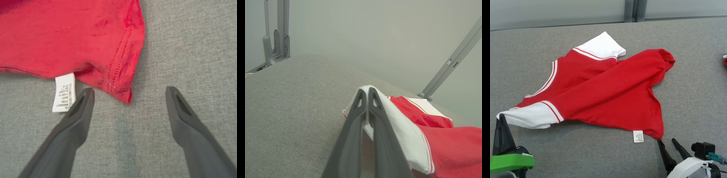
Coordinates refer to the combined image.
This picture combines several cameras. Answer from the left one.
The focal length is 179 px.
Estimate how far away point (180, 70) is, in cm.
12.5
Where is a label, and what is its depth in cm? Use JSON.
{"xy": [64, 92], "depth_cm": 15.8}
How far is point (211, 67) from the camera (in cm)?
11.8
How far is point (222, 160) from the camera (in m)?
0.063
